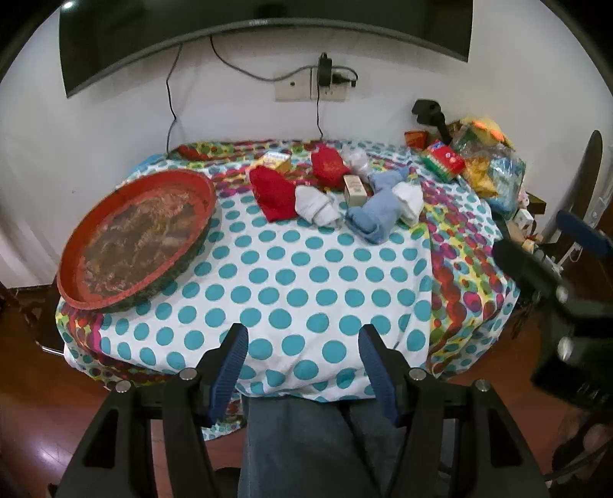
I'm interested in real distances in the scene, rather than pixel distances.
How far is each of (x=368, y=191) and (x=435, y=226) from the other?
0.442ft

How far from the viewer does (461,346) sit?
0.866 feet

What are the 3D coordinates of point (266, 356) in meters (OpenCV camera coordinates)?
(-0.036, 0.091, 0.219)

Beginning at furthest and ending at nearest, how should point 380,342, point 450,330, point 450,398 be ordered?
point 450,330, point 380,342, point 450,398

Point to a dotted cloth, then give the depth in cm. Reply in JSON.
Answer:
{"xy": [307, 290], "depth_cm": 26.9}

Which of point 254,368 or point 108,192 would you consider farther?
point 108,192

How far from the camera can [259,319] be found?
0.24m

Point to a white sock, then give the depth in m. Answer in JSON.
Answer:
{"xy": [316, 204], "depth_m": 0.316}

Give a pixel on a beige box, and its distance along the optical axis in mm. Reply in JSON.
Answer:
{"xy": [354, 190], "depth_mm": 350}

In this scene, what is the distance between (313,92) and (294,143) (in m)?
0.14

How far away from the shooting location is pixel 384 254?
0.30m

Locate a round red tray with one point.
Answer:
(95,285)

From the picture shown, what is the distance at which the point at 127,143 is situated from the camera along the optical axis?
17.68 inches

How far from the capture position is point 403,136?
0.55m

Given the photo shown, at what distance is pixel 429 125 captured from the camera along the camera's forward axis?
0.47 metres

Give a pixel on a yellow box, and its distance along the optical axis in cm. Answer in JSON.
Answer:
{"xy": [275, 160], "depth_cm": 41.4}

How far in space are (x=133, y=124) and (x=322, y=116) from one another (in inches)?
19.74

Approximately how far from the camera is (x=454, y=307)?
0.819ft

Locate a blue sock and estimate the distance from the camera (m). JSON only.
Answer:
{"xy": [374, 215], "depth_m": 0.311}

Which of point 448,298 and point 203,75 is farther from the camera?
point 203,75

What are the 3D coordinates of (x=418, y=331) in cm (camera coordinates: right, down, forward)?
(12.3, 7.2, 22.0)

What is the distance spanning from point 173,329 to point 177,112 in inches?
20.32

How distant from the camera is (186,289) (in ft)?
0.88
